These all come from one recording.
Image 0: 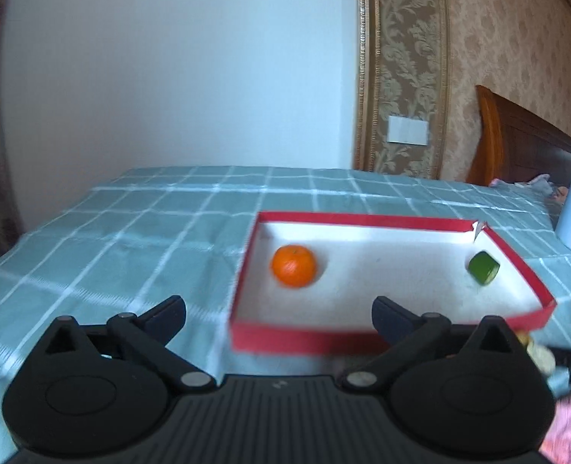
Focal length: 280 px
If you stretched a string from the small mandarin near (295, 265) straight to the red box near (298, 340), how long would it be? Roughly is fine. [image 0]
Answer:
Measured point to point, the small mandarin near (295, 265) and the red box near (298, 340) are 80 millimetres apart.
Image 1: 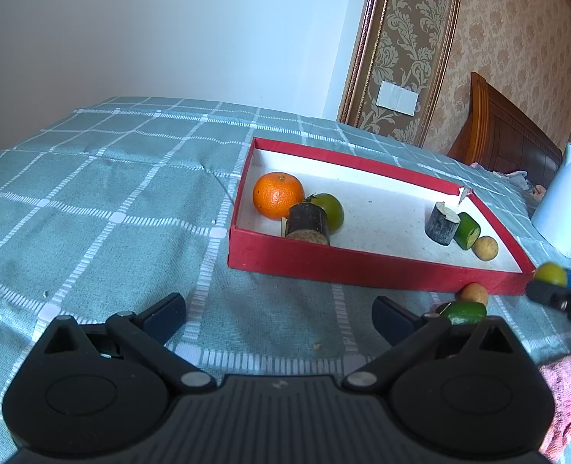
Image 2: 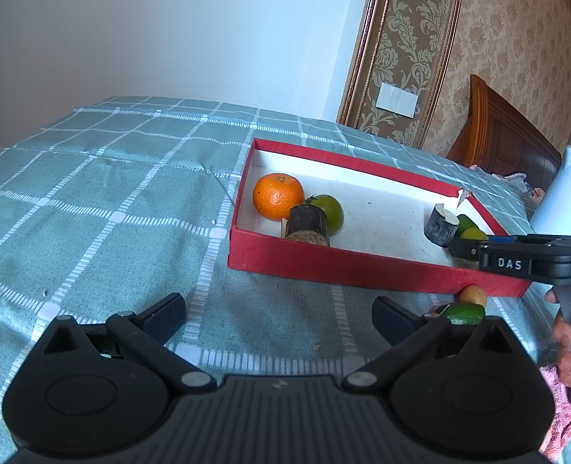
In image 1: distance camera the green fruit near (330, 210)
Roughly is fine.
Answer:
In camera coordinates, the green fruit near (330, 210) has a depth of 221 millimetres.
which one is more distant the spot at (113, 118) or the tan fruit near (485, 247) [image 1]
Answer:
From the camera's viewpoint, the farther of the spot at (113, 118) and the tan fruit near (485, 247) is the spot at (113, 118).
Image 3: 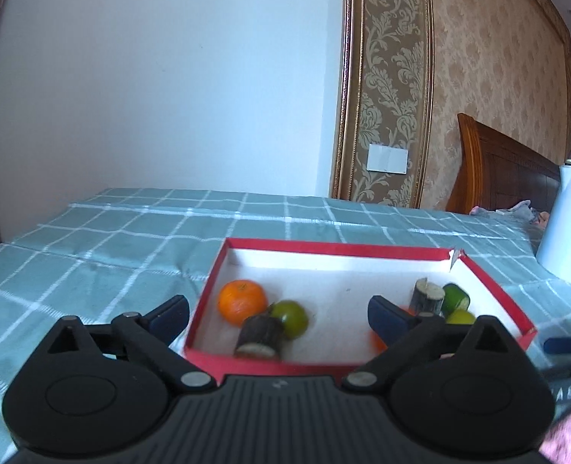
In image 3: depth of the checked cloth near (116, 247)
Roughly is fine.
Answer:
The checked cloth near (116, 247) lies at roughly 344 millimetres from the camera.
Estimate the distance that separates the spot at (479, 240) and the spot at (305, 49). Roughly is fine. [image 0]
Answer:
Taking depth into account, the spot at (479, 240) and the spot at (305, 49) are 753 millimetres apart.
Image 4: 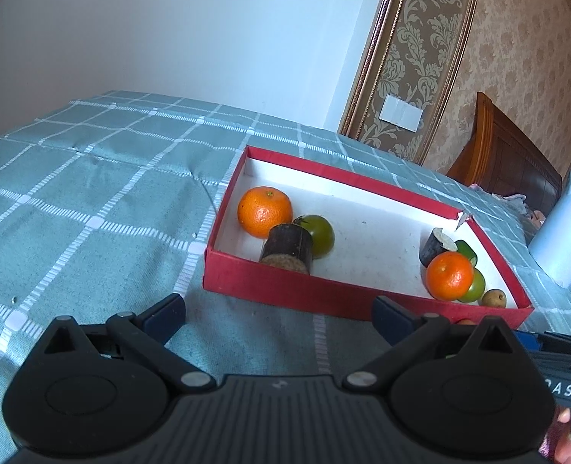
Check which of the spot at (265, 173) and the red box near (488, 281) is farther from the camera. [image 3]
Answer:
Of the spot at (265, 173) and the red box near (488, 281), the one sitting further away is the spot at (265, 173).
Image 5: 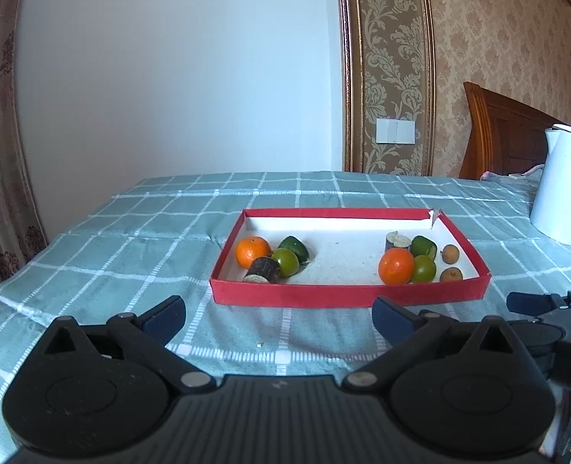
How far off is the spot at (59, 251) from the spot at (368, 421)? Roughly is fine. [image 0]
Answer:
The distance from the spot at (368, 421) to the spot at (59, 251) is 401 millimetres.
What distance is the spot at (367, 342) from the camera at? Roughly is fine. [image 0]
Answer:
Looking through the camera, the spot at (367, 342) is about 179 millimetres away.
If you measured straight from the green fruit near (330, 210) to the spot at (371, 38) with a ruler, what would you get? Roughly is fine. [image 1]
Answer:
The vector from the green fruit near (330, 210) to the spot at (371, 38) has a length of 772 millimetres.
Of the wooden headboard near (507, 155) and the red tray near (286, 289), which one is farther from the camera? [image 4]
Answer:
In terms of distance to the camera, between the red tray near (286, 289) and the wooden headboard near (507, 155) the larger belongs to the wooden headboard.
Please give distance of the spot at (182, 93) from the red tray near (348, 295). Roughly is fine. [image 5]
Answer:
Going straight from the spot at (182, 93) to the red tray near (348, 295) covers 871 millimetres.
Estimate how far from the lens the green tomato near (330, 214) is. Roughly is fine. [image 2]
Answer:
Looking through the camera, the green tomato near (330, 214) is about 222 millimetres away.
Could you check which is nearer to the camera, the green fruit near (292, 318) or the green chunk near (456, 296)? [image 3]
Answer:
From the camera's viewpoint, the closer of the green fruit near (292, 318) and the green chunk near (456, 296) is the green fruit.
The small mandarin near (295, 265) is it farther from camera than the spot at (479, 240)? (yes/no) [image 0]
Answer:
No
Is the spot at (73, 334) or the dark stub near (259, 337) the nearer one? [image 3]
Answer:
Measured from the camera, the closer of the spot at (73, 334) and the dark stub near (259, 337) is the spot at (73, 334).
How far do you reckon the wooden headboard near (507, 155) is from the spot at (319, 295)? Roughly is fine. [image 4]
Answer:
The distance of the wooden headboard near (507, 155) from the spot at (319, 295) is about 1463 millimetres.
